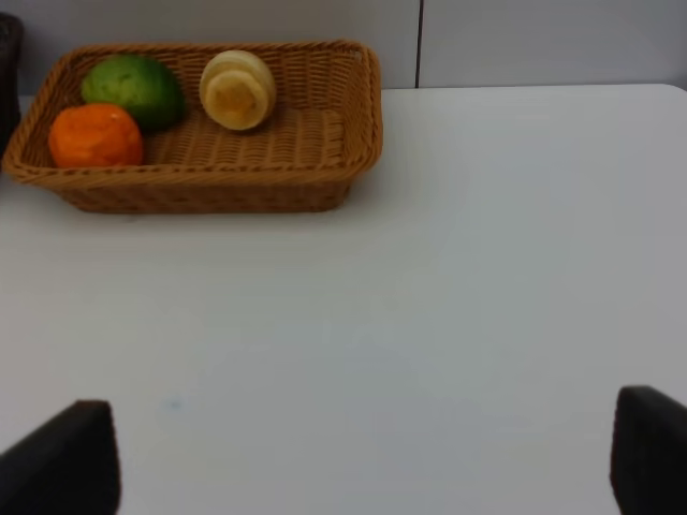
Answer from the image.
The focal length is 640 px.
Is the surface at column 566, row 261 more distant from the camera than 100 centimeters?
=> No.
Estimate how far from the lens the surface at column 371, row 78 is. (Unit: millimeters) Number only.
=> 586
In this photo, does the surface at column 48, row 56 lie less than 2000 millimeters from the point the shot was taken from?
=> Yes.
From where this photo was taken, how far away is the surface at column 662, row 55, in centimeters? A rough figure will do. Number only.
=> 66
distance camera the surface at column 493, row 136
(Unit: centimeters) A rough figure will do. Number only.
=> 62
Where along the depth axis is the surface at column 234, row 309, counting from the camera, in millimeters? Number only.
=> 485
